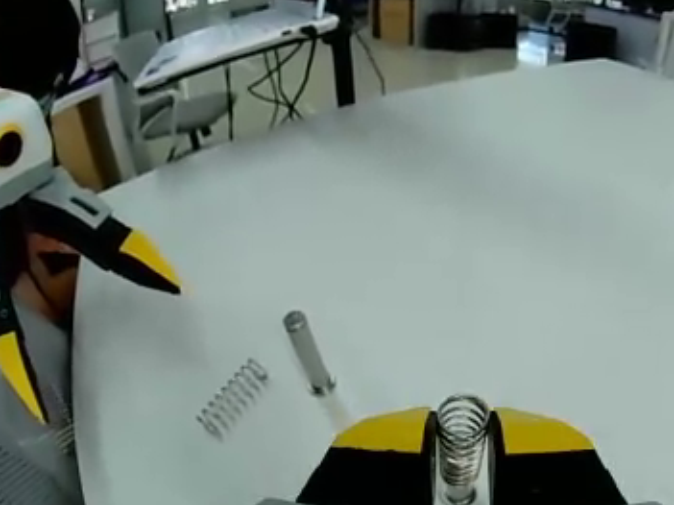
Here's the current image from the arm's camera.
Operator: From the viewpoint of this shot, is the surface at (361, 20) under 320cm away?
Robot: No
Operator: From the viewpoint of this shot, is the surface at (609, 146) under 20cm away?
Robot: No
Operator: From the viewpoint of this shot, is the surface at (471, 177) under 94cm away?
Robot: Yes
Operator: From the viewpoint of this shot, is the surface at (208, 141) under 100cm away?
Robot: No
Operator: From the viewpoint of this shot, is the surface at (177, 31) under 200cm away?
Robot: No
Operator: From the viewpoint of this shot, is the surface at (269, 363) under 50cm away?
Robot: Yes
